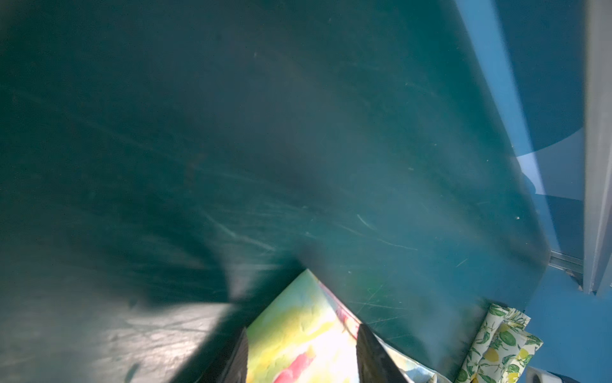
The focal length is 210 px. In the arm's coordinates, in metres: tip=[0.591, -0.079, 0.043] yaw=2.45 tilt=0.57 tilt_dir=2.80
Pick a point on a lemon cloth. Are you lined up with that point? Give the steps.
Lemon cloth: pixel (504, 347)
Spot straight below the gripper: (273, 293)
Offset right in the picture ≈ 0.387 m
Offset up in the picture ≈ -0.225 m
Picture right, in the arm's axes = (cos(yaw), sin(yaw)) = (cos(2.45), sin(2.45)) = (-0.770, 0.638)
Picture up, in the arm's axes = (-sin(yaw), cos(yaw)) = (-0.638, -0.770)
Move = offset right × picture right + offset up × picture up = 0.387 × (-0.770, 0.638) + (-0.225) × (-0.638, -0.770) = (-0.154, 0.420) m
Goal = tip + move = (0.591, -0.079) + (-0.154, 0.420) = (0.437, 0.341) m
Length of the move = √((-0.154)² + 0.420²) = 0.447 m
Lined up (within 0.02 m)? 0.447 ≥ 0.02, so no
